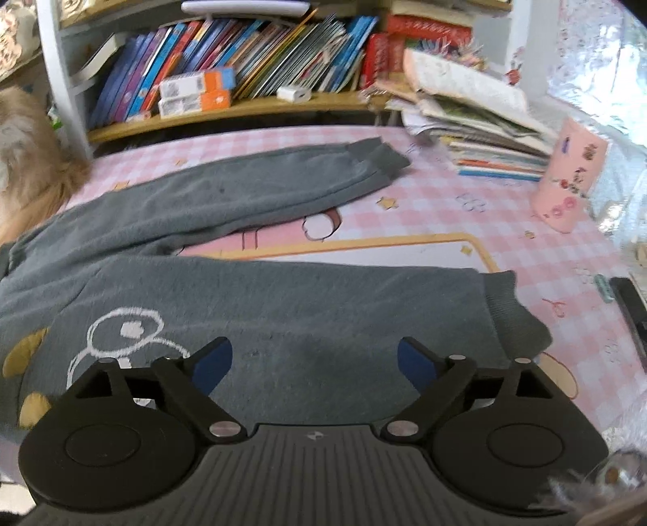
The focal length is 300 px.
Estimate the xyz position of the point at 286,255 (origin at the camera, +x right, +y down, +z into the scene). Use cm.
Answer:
(-2.7, -1.4, 29.6)

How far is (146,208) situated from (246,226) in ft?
0.474

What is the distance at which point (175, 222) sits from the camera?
0.290 m

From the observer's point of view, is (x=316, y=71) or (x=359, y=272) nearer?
(x=359, y=272)

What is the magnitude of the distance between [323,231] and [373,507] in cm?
29.6

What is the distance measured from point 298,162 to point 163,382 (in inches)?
14.96

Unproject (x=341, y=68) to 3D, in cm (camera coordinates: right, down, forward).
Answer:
(5.7, -42.4, 53.0)

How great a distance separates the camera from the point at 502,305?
0.227 m

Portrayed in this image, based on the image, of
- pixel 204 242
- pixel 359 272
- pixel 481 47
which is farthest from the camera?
pixel 481 47

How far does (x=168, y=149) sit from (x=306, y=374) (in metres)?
0.483

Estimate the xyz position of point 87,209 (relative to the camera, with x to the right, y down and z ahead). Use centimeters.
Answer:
(-32.2, -8.6, 33.4)

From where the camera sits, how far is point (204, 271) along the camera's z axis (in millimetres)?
261

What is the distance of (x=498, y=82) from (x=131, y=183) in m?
0.728

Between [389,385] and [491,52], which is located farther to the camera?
[491,52]

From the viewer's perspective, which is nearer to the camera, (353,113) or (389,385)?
(389,385)

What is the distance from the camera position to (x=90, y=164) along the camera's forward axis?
0.468m

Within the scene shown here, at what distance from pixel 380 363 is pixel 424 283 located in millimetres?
84

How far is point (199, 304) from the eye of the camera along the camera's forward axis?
9.68 inches

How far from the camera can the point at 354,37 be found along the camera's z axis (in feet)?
1.577

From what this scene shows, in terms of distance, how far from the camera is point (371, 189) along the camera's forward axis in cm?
36.9

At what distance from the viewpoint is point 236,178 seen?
382 millimetres

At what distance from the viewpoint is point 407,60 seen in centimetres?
44.6

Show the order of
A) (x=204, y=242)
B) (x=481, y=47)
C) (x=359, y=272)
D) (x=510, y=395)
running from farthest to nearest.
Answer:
(x=481, y=47), (x=204, y=242), (x=359, y=272), (x=510, y=395)
